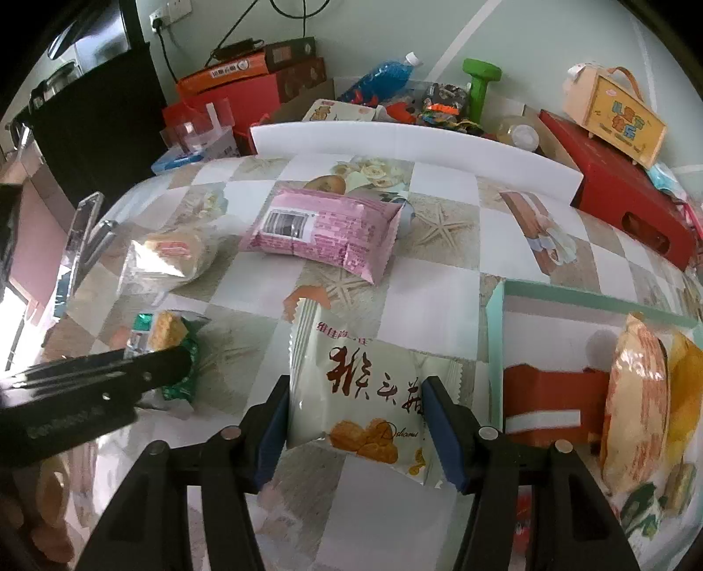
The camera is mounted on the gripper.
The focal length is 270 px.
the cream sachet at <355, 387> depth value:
106mm
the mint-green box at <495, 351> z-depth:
127mm
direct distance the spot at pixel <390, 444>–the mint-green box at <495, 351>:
73mm
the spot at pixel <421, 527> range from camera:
102mm
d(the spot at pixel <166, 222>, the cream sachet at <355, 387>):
274mm
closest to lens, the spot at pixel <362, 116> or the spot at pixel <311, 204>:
the spot at pixel <311, 204>
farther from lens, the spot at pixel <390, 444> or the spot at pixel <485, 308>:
the spot at pixel <485, 308>
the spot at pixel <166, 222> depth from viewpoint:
232mm
